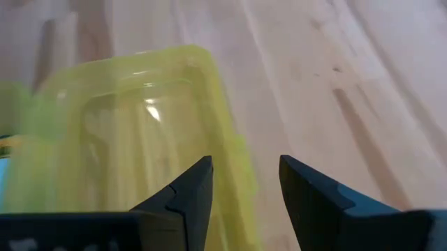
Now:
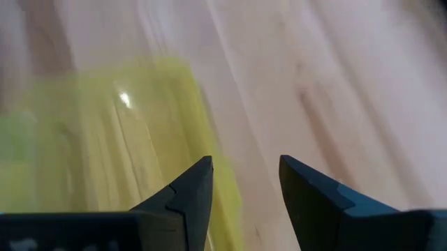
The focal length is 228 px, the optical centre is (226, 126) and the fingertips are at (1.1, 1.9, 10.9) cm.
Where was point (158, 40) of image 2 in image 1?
[192, 40]
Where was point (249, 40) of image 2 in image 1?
[284, 41]
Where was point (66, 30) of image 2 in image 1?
[111, 30]
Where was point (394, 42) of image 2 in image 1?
out of view
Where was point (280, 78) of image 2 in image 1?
[315, 77]
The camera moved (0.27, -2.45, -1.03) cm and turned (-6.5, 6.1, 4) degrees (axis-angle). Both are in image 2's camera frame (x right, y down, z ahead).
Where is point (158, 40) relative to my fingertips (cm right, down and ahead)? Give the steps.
In image 1: (192, 40)
Lens distortion: small
Without the rotation = (192, 40) rotated by (6.5, -6.1, -4) degrees = (157, 10)
Parallax in y = 10 - 40 = -30 px
Pixels from centre = 10 - 126 = -116 px
Depth = (focal length * move down - pixels from centre * move ahead) / parallax = (228 * (-2.45) - (-116) * (-1.03)) / (-30) = (-558.6 - 119.48) / (-30) = -678.08 / (-30) = 22.6 cm
Right of the camera = (x - centre x) * depth / focal length = (158 - 226) * 22.6 / 228 = -6.7 cm
Down from the camera = (y - centre y) * depth / focal length = (40 - 126) * 22.6 / 228 = -8.5 cm
Offset = (right, down, depth) - fingertips = (-6.7, -8.5, 22.6) - (1.1, 1.9, 10.9) = (-7.8, -10.4, 11.7) cm
Between the fingers? no
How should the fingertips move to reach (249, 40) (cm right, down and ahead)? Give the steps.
In image 1: (284, 41)
Lens distortion: small
Without the rotation = (284, 41) rotated by (6.5, -6.1, -4) degrees = (254, 9)
Parallax in y = 9 - 40 = -31 px
Pixels from centre = 9 - 126 = -117 px
Depth = (focal length * move down - pixels from centre * move ahead) / parallax = (228 * (-2.45) - (-117) * (-1.03)) / (-31) = (-558.6 - 120.51) / (-31) = -679.11 / (-31) = 21.9 cm
Right of the camera = (x - centre x) * depth / focal length = (249 - 226) * 21.9 / 228 = 2.2 cm
Down from the camera = (y - centre y) * depth / focal length = (40 - 126) * 21.9 / 228 = -8.3 cm
Offset = (right, down, depth) - fingertips = (2.2, -8.3, 21.9) - (1.1, 1.9, 10.9) = (1.1, -10.2, 11.0) cm
Between the fingers? no
